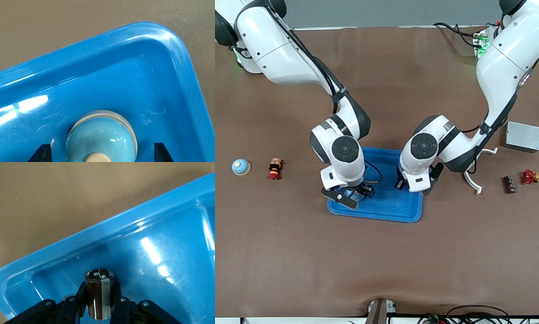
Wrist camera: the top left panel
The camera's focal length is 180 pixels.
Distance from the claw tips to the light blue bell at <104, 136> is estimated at 1.3 in.
